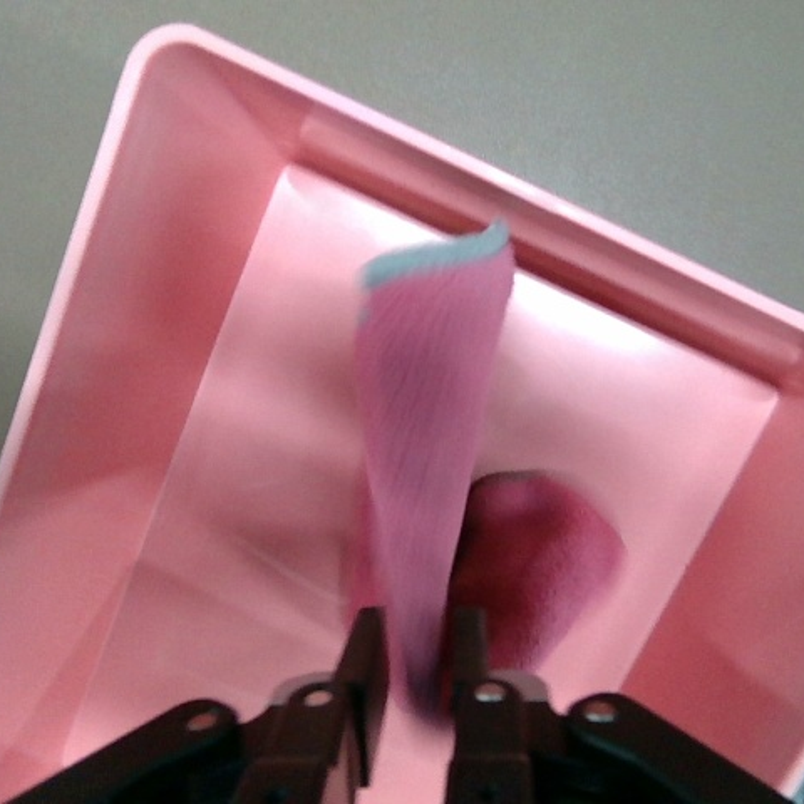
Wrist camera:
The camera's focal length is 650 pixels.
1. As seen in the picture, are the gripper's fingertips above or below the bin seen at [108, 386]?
below
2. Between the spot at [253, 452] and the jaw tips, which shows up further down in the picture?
the jaw tips
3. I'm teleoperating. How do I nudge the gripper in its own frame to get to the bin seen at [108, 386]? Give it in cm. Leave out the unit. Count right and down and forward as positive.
(-9.9, -6.1, 4.3)
